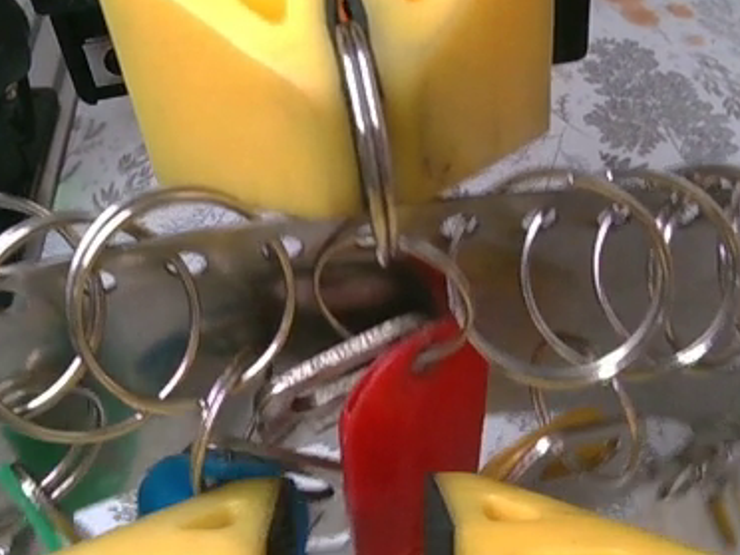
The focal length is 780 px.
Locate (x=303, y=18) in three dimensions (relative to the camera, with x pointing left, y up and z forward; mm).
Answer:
(6, 23, 67)

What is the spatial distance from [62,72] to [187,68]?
1.787ft

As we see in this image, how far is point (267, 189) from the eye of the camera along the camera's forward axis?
7.9 cm

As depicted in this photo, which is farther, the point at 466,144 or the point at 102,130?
the point at 102,130

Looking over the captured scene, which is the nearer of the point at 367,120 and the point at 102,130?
the point at 367,120

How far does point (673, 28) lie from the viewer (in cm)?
64.0

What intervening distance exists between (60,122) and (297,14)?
0.506 m

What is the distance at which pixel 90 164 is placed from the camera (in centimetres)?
50.2

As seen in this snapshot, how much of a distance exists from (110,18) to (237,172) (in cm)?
2.2

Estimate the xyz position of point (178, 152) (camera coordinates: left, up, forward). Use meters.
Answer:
(0.022, 0.014, 0.087)

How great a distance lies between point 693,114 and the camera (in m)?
0.566

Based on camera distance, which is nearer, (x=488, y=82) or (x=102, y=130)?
(x=488, y=82)

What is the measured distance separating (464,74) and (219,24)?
0.023 m

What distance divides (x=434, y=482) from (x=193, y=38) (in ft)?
0.183

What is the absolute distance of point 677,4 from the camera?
665mm

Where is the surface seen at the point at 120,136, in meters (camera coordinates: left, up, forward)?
(0.171, 0.096, 0.520)

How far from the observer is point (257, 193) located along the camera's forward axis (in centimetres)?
8.1

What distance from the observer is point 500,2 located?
0.240 feet

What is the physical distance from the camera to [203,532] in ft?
0.252

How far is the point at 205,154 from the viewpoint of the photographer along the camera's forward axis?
0.272 ft

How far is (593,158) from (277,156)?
19.23 inches
